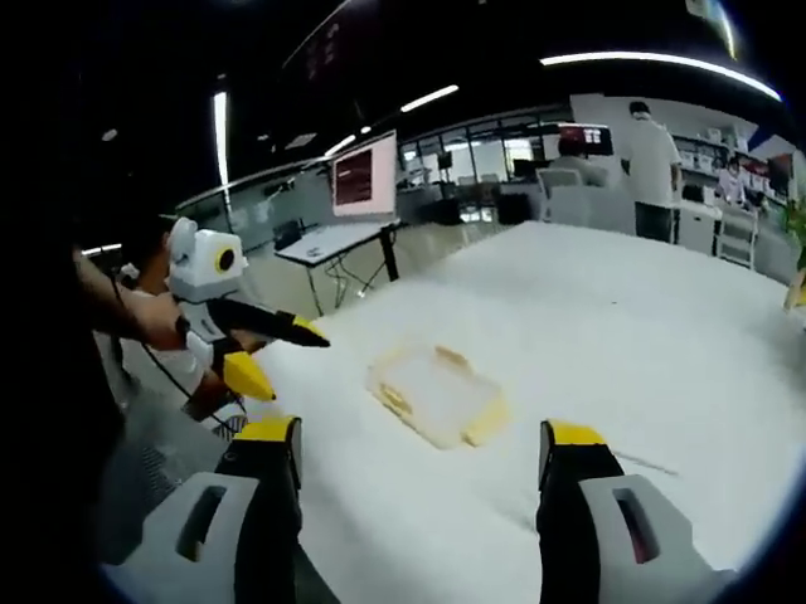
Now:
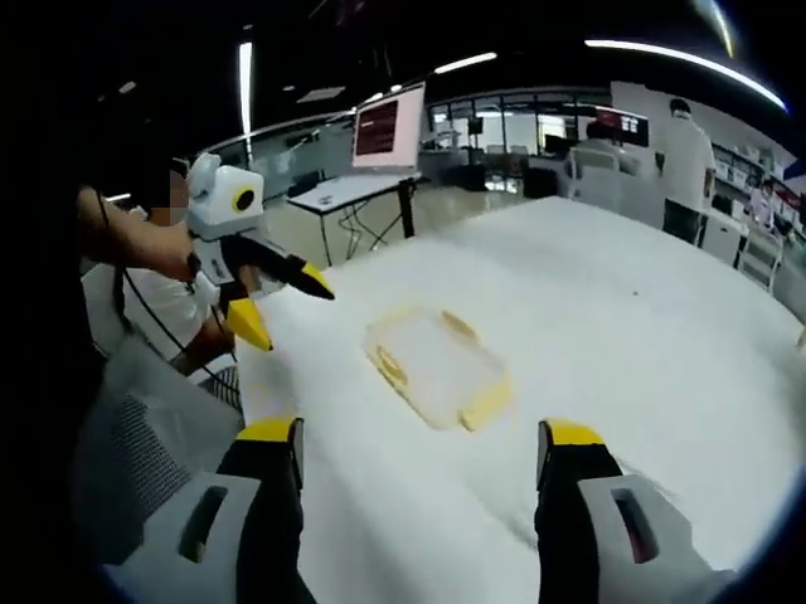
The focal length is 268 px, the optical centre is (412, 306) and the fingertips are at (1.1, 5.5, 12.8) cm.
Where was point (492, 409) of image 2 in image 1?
[493, 425]
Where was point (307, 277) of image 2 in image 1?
[300, 328]
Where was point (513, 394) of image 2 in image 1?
[510, 411]
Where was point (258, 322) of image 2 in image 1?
[258, 373]
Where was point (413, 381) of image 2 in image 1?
[417, 411]
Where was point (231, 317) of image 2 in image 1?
[228, 373]
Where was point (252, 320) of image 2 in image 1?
[251, 372]
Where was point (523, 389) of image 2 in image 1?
[519, 406]
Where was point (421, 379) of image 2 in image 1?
[423, 408]
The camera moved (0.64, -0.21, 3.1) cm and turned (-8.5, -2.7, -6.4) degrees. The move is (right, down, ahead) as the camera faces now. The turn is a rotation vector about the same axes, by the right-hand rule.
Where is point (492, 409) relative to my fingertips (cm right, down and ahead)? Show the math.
Match in image 1: (493, 425)
Lens distortion: too large to triangulate
Depth by eye ≈ 24.3 cm
Right of the camera ≈ 8.0 cm
Down from the camera ≈ 10.2 cm
From the fingertips = (right, down, depth) − fingertips = (8.0, 10.2, 24.3) − (1.1, 5.5, 12.8) = (6.9, 4.7, 11.5) cm
Between the fingers? no
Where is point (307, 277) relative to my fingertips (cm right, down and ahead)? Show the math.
Match in image 1: (300, 328)
Lens distortion: small
Corrected for the turn = (300, 328) rotated by (8.5, 2.7, 6.4) degrees = (315, 276)
Parallax in x = 315 − 307 = 8 px, too small to triangulate
Depth by eye ≈ 26.6 cm
Right of the camera ≈ -11.0 cm
Down from the camera ≈ -3.1 cm
From the fingertips = (right, down, depth) − fingertips = (-11.0, -3.1, 26.6) − (1.1, 5.5, 12.8) = (-12.1, -8.6, 13.8) cm
Between the fingers? no
